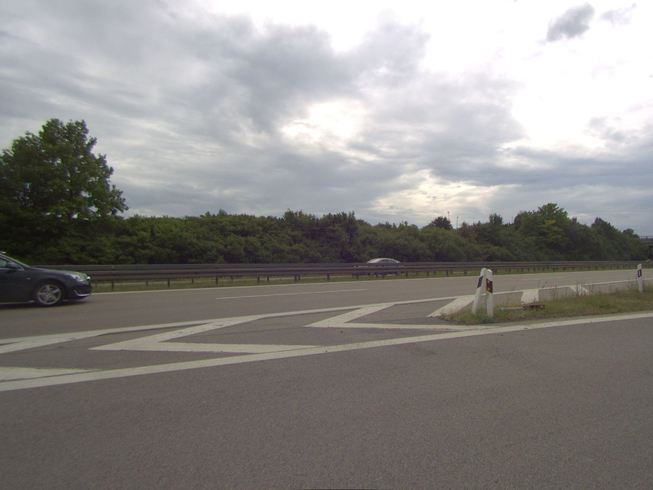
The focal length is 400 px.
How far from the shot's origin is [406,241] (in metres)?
51.9

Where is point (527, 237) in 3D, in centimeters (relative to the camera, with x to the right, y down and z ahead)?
(3790, -147, 7423)

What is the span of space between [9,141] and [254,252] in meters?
19.9

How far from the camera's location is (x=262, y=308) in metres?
9.64

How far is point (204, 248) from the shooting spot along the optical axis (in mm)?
35570

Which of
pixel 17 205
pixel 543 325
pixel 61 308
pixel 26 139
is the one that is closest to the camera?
pixel 543 325

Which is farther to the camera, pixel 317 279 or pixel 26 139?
pixel 26 139

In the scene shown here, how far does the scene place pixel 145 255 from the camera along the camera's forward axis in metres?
35.1

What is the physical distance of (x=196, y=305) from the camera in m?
10.3

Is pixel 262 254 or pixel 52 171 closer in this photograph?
pixel 52 171

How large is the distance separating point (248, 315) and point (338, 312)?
197cm

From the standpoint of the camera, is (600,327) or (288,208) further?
(288,208)

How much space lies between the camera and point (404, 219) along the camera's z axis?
66.2m

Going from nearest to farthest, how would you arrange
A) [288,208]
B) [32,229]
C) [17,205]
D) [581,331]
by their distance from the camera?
[581,331] → [17,205] → [32,229] → [288,208]

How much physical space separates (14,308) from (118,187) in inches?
1163

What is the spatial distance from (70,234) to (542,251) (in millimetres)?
73078

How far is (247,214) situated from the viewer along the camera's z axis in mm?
44490

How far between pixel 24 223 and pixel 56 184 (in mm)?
3447

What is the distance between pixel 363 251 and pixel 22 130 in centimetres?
3236

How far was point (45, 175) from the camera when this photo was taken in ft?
99.8

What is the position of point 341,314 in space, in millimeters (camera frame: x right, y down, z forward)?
(345, 1465, 8843)

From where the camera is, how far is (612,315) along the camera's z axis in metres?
8.74

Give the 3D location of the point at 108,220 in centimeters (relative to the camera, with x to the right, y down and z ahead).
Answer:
(-1833, -195, 3461)
